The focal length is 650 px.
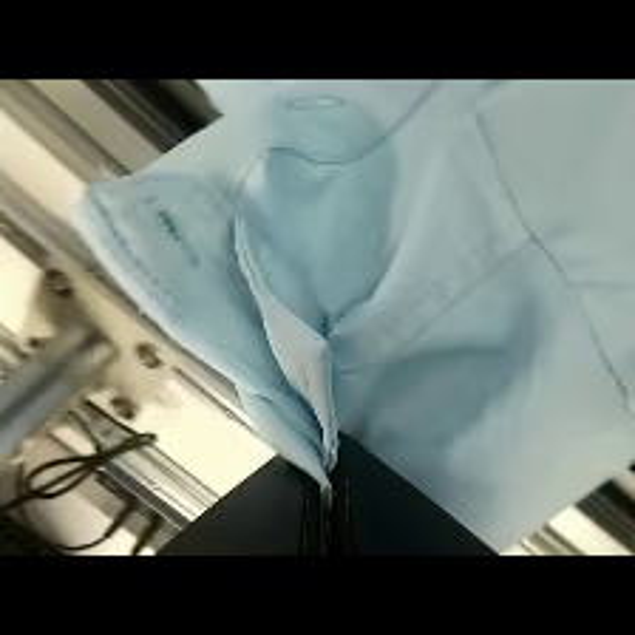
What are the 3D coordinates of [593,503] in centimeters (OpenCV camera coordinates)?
(17.7, 8.4, 36.5)

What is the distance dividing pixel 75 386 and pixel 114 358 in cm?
3.1

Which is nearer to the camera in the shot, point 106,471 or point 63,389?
point 63,389

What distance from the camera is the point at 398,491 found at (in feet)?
0.413

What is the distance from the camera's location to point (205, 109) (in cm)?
30.6

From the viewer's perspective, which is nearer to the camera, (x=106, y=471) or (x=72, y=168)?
(x=72, y=168)

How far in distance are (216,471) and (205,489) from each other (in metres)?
0.029

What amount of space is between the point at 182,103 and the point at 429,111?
0.120 metres

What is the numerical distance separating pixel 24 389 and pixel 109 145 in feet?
0.488

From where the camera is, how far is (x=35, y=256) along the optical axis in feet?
1.330

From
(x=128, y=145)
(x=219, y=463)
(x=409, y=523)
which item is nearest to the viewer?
(x=409, y=523)

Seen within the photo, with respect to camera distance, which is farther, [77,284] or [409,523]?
[77,284]

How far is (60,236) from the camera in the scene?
1.280ft

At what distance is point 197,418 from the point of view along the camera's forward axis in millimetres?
448

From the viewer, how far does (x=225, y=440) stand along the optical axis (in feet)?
1.488

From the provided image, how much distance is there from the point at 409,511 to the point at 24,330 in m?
0.389

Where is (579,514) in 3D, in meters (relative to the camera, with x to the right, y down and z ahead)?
(0.173, 0.093, 0.374)

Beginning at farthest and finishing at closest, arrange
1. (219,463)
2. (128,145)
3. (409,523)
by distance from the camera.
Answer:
(219,463), (128,145), (409,523)

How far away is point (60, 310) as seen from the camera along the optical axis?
0.415m

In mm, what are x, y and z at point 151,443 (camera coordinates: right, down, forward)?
(-94, 68, 485)

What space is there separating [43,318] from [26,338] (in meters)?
0.032

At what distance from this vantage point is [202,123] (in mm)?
311

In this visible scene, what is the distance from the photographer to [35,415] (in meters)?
0.373
